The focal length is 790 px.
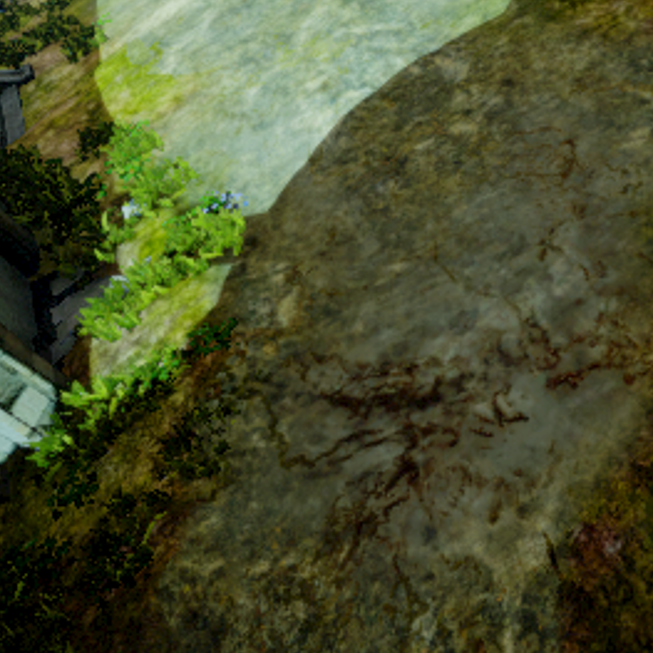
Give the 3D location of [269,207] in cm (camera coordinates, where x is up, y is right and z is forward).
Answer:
(173, -75, 1151)

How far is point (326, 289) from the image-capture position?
10.0 metres

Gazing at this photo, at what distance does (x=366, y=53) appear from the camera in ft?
40.4

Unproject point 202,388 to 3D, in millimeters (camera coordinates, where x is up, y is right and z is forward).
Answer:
(-612, -1293, 9684)

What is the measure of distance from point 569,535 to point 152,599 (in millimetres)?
3935

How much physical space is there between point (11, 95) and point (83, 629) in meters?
12.6

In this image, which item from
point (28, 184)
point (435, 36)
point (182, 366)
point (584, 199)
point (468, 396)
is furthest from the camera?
point (28, 184)

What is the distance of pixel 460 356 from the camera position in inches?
340

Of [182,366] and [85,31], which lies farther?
[85,31]

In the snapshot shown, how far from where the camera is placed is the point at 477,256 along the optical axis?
927 cm

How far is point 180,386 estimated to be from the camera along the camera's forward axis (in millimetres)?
9861

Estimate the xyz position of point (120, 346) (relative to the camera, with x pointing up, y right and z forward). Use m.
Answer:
(-0.14, -2.45, 10.90)

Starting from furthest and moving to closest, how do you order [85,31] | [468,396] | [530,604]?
[85,31] > [468,396] > [530,604]

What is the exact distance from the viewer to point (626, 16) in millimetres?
10459

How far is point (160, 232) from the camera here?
12.2 m

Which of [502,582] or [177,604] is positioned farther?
[177,604]

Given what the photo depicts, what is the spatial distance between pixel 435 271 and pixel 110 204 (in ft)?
19.6

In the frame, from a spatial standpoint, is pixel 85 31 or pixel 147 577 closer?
pixel 147 577

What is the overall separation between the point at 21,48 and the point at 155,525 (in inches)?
563

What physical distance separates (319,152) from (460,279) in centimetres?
361

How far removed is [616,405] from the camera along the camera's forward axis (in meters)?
7.40

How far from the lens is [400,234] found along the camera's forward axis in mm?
10115

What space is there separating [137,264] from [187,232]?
2.85 ft
